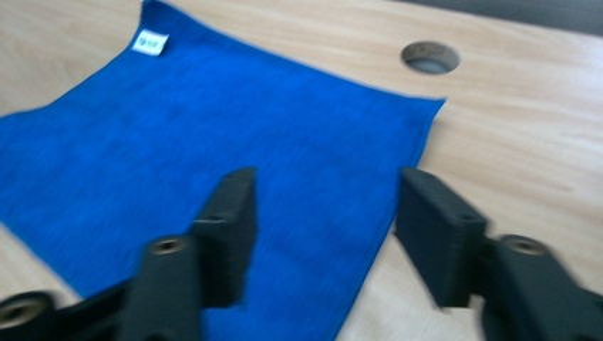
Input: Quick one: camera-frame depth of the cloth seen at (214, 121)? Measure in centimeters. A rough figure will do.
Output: Maybe 24 centimeters.
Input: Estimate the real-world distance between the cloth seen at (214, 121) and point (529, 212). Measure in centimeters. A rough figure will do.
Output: Roughly 22 centimeters in a straight line.
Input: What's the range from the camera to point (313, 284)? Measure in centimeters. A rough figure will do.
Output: 16 centimeters or so.
